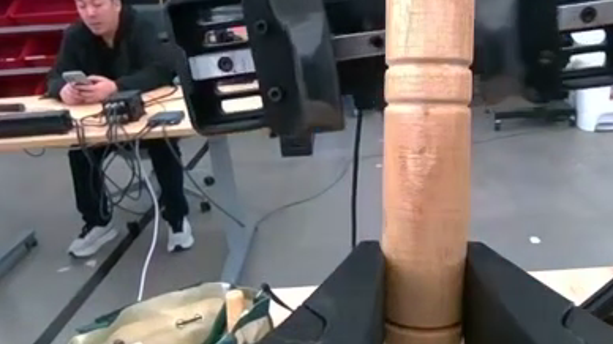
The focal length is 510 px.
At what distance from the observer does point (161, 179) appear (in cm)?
255.7

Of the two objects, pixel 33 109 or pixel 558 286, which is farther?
pixel 33 109

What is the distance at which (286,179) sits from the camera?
3.37m

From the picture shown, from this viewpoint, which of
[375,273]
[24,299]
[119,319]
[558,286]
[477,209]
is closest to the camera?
[375,273]

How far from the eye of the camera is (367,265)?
0.296ft

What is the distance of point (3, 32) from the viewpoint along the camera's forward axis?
4572 mm

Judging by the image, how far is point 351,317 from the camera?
0.233 ft

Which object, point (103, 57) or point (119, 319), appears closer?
point (119, 319)

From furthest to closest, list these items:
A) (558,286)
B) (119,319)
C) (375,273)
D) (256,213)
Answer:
(256,213)
(558,286)
(119,319)
(375,273)

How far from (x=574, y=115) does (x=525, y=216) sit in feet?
5.06

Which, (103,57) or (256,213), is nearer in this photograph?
(103,57)

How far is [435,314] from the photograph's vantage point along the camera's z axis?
9.2 cm

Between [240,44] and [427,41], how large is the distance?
5.25 inches

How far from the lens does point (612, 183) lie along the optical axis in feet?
9.03

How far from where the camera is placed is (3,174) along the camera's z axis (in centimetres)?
399.1

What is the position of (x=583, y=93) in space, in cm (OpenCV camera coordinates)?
(194.3, -55.2, 336.2)

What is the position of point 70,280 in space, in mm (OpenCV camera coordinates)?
(-1101, 513, 2565)

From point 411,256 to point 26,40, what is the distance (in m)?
5.22

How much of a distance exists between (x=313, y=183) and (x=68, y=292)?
145.1 centimetres

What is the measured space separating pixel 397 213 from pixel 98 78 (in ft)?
7.90

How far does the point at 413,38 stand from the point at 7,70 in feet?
17.30

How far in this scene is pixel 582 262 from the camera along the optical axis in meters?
2.12

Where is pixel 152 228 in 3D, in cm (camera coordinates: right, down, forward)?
(-83.6, 31.1, 295.5)
